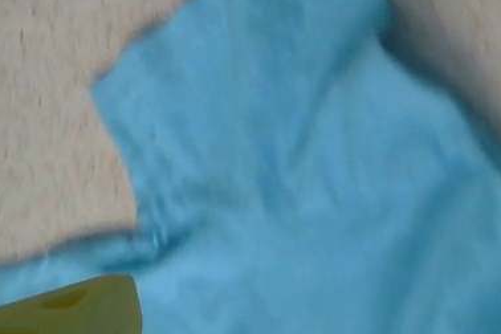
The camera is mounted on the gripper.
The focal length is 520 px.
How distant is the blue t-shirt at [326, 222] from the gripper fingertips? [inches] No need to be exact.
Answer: Approximately 6 inches.
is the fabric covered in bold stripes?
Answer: no, it's plain, without stripes
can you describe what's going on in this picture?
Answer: a piece of blue fabric, maybe a garment, is spread out with some wrinkles on a light, wood-look surface. a yellowish-green gripper finger pokes in at the lower left. the image is a bit blurry.
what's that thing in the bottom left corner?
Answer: it looks like a finger of the gripper holding the camera.
